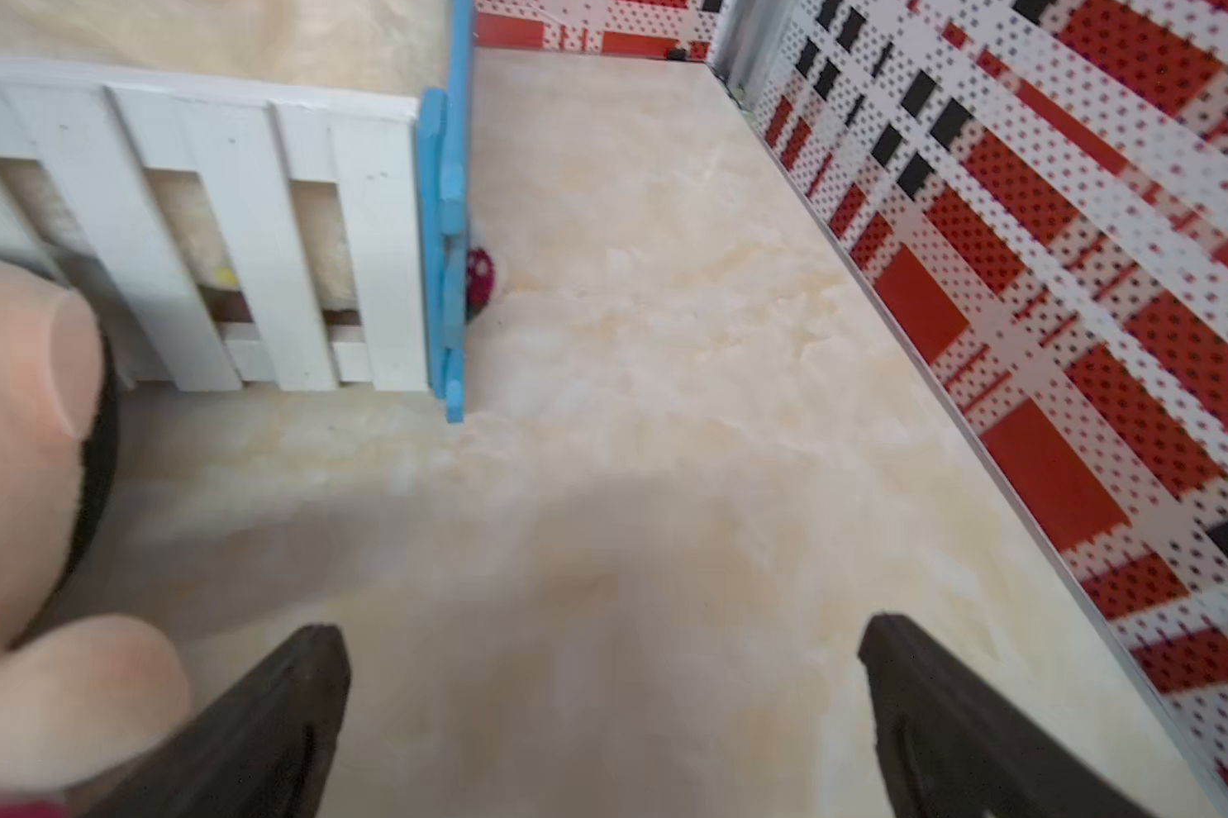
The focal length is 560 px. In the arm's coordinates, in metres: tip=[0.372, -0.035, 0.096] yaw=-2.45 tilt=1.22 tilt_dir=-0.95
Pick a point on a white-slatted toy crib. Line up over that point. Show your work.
White-slatted toy crib: pixel (143, 203)
Going straight down, the gripper lands at: (536, 762)
Error right in the picture ≈ -0.118 m
Error up in the picture ≈ 0.093 m
Picture right, in the arm's axes = (cos(yaw), sin(yaw)) = (cos(-2.45), sin(-2.45)) = (-0.770, -0.638)
Picture up, in the arm's axes = (-sin(yaw), cos(yaw)) = (0.638, -0.770)
Move = error right × picture right + error up × picture up = -0.118 × (-0.770, -0.638) + 0.093 × (0.638, -0.770) = (0.150, 0.004) m
Target = tip + move = (0.372, -0.035) + (0.150, 0.004) = (0.522, -0.031) m
Distance to move = √(0.150² + 0.004²) = 0.150 m
Lined up before moving (within 0.02 m)? 0.150 ≥ 0.02, so no
